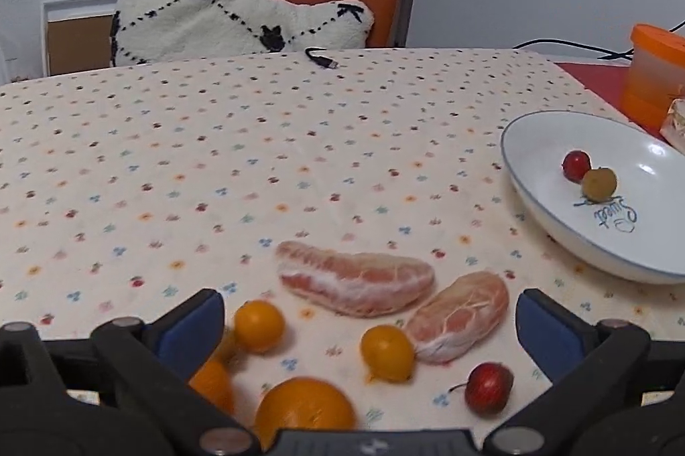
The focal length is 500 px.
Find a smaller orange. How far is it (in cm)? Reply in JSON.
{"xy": [256, 323], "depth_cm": 21.6}
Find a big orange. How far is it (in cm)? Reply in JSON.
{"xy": [301, 402], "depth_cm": 17.5}
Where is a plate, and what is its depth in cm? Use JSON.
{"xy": [639, 236], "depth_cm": 33.5}
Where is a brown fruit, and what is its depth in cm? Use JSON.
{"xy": [598, 185], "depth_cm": 35.5}
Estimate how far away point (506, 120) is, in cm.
47.1
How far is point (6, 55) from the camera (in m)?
1.178
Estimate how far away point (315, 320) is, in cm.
24.7
